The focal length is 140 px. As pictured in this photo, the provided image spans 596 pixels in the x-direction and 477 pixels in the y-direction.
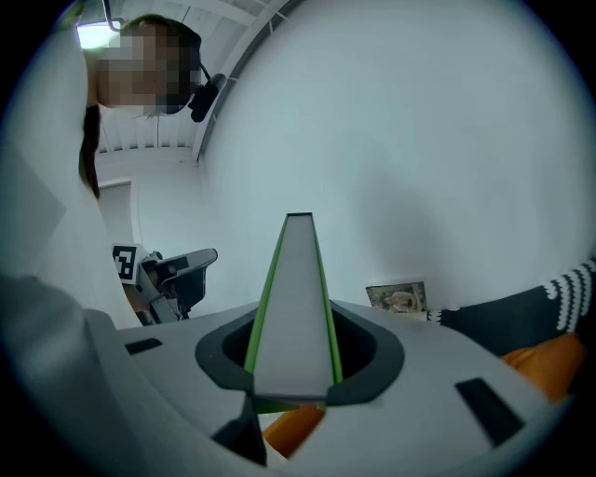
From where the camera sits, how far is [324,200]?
23.87 inches

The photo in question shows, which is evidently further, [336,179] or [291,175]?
[291,175]

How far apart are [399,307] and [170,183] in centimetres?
258.7

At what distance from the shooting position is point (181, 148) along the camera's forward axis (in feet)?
5.156

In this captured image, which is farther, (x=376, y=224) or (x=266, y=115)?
(x=266, y=115)

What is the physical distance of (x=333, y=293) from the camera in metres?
0.669

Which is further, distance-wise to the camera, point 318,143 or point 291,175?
point 291,175

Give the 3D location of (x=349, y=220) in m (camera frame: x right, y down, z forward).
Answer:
(0.206, -0.061, 0.545)

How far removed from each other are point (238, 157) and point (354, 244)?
1.112 m

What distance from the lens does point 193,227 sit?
64.13 inches

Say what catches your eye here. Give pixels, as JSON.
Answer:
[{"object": "book", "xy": [296, 299]}]

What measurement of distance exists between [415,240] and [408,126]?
38.2 cm

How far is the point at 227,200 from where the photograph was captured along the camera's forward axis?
4.269 feet

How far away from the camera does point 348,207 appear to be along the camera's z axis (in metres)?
0.536

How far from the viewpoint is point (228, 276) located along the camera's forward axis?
1712 mm

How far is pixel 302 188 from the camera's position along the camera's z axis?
67.7 centimetres

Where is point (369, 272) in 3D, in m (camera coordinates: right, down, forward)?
(0.286, 0.149, 0.524)

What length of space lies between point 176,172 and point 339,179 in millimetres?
2270
